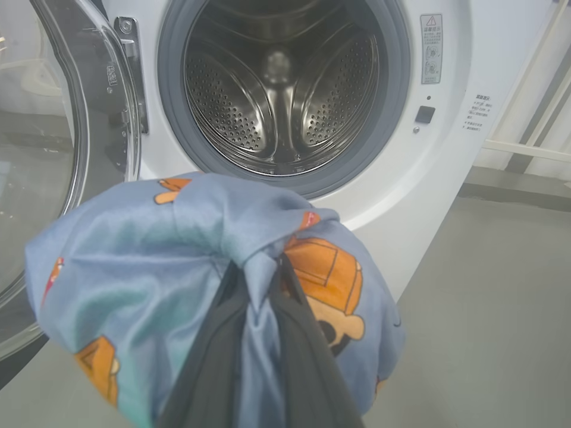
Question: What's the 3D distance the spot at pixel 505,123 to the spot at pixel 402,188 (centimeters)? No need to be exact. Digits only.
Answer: 115

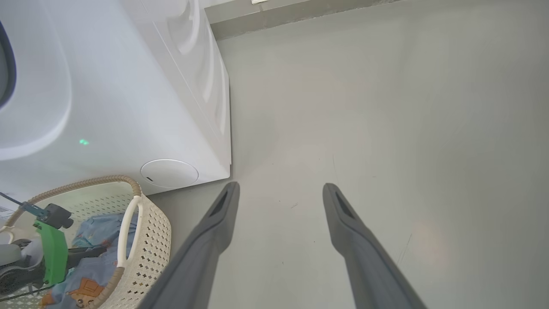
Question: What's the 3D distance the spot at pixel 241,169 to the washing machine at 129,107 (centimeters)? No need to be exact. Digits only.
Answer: 25

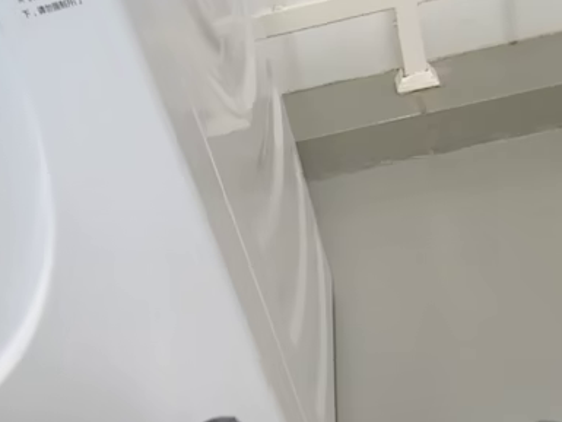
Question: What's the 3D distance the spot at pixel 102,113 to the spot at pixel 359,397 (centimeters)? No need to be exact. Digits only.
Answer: 43

